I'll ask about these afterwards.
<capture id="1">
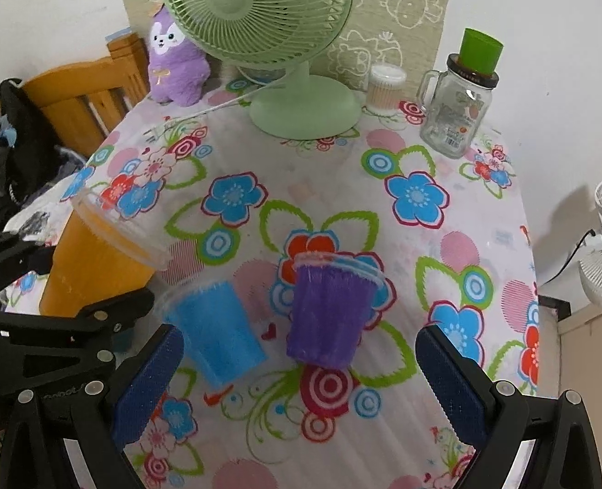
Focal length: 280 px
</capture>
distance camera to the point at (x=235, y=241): 29.8 centimetres
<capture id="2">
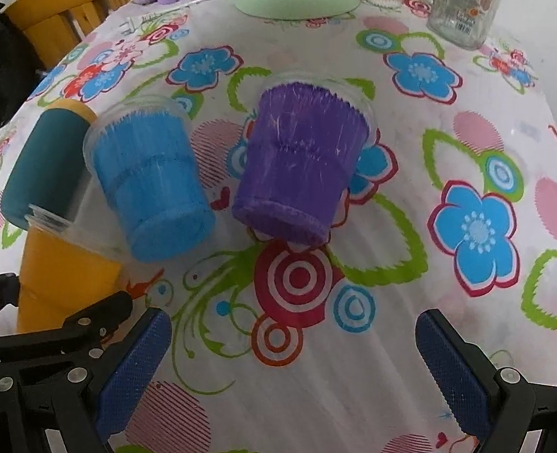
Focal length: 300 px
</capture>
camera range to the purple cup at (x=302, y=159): 14.0 centimetres
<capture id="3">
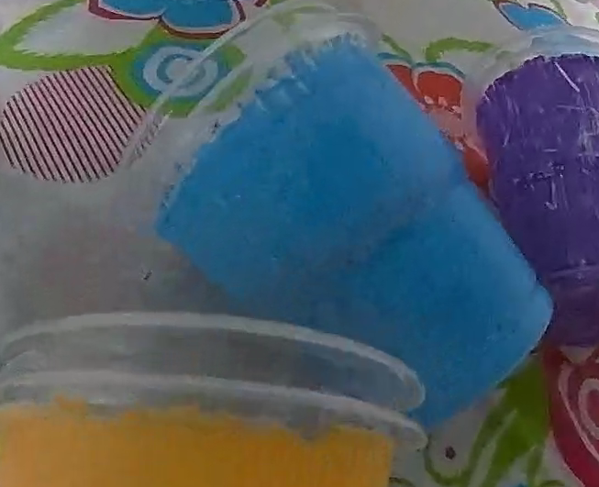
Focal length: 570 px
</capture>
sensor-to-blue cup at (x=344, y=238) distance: 10.1 centimetres
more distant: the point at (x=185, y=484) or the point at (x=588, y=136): the point at (x=588, y=136)
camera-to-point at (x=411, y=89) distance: 22.8 centimetres
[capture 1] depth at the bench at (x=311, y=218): 31.2 centimetres
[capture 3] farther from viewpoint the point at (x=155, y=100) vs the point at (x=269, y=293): the point at (x=155, y=100)
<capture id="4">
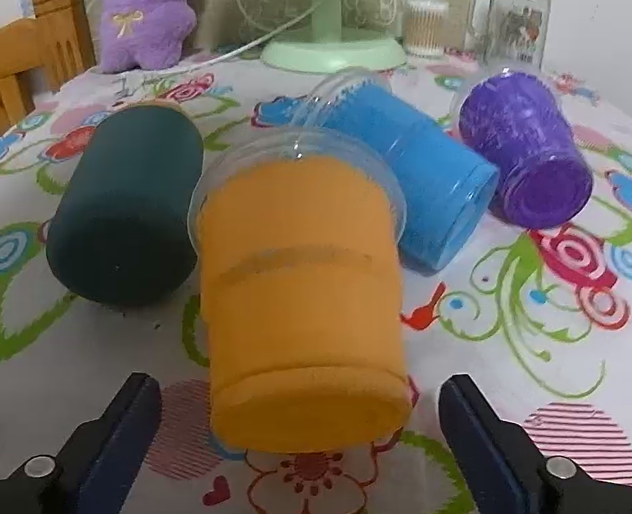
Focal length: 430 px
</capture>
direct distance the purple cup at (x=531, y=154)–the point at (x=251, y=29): 50.1 centimetres
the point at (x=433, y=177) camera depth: 16.1 centimetres
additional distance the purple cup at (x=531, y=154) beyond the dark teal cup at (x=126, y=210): 3.9 centimetres
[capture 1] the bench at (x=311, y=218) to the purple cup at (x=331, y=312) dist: 13.8 centimetres
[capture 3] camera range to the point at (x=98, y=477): 6.3 centimetres
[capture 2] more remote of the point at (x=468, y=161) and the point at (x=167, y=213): the point at (x=468, y=161)
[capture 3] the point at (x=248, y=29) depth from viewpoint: 10.5 centimetres
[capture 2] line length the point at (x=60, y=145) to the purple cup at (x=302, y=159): 19.5 centimetres
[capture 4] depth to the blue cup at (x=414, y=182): 16.2 centimetres
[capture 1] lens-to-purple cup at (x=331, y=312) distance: 19.8 centimetres
